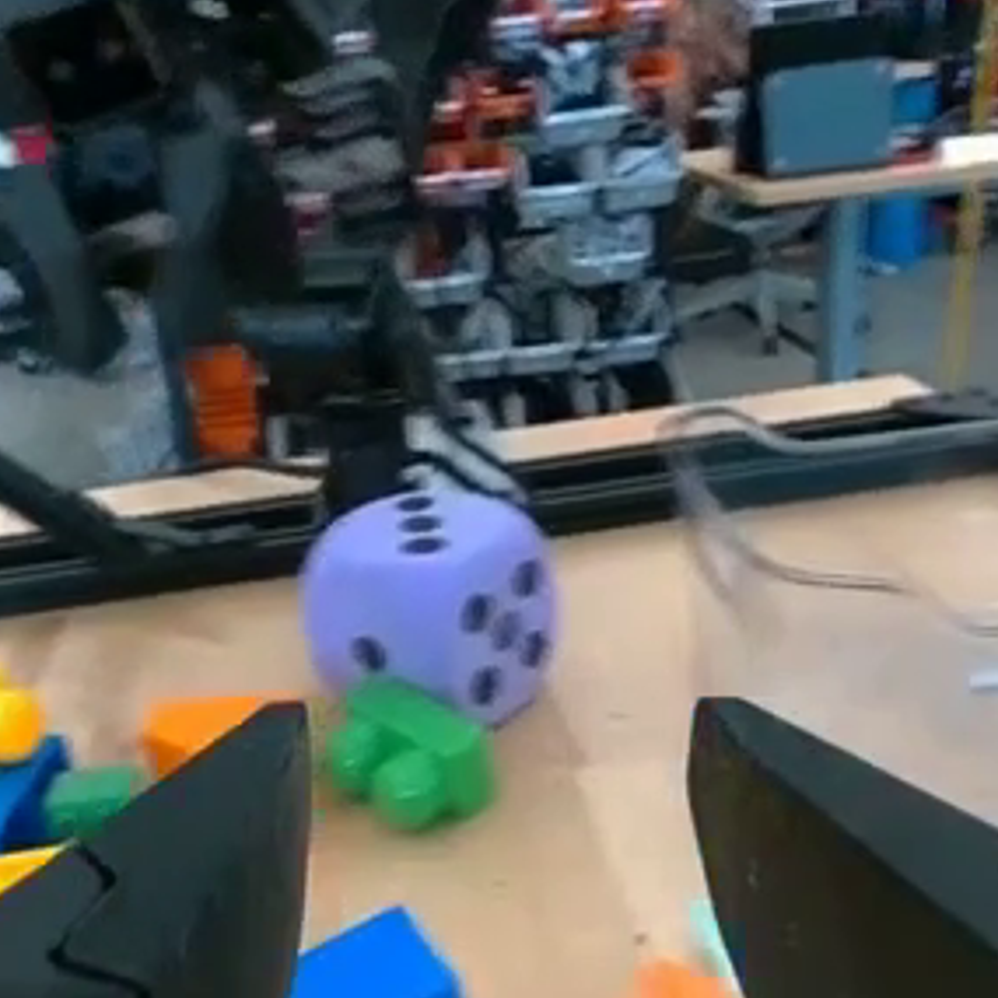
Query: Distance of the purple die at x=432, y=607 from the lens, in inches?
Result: 17.0 inches
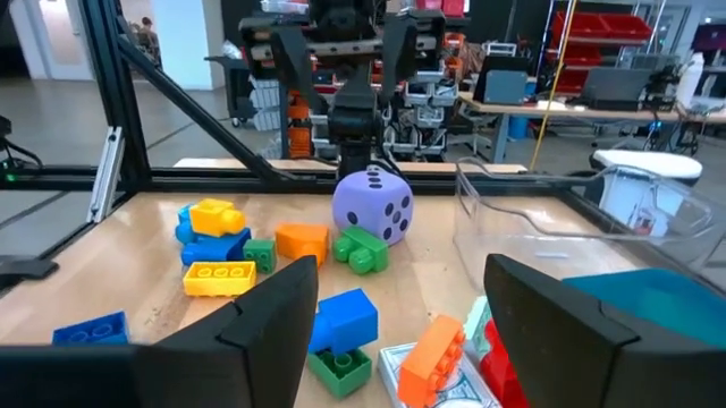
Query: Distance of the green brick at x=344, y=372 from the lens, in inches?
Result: 10.7 inches
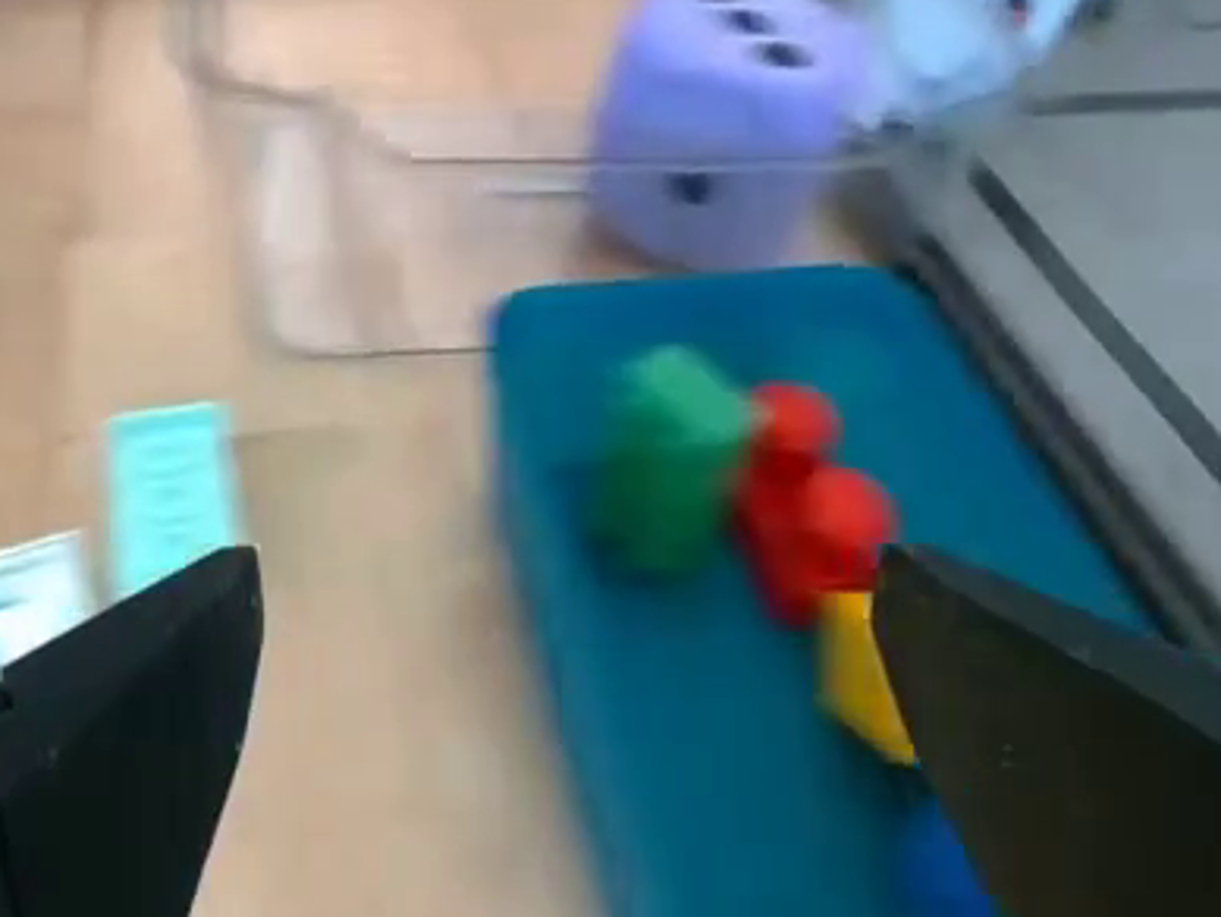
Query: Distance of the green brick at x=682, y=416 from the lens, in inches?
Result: 9.8 inches
